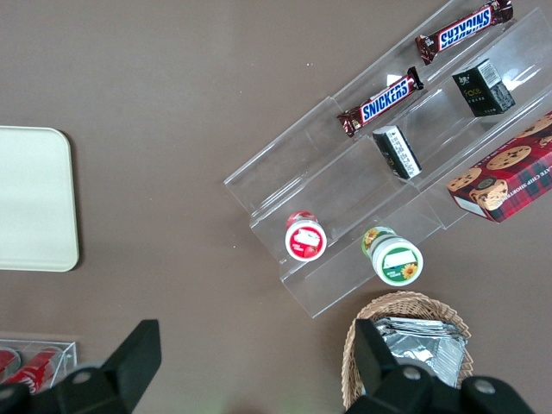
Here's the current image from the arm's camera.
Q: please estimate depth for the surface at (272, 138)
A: 584 millimetres.
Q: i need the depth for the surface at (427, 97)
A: 537 millimetres.
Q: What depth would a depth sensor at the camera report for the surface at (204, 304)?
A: 644 millimetres.
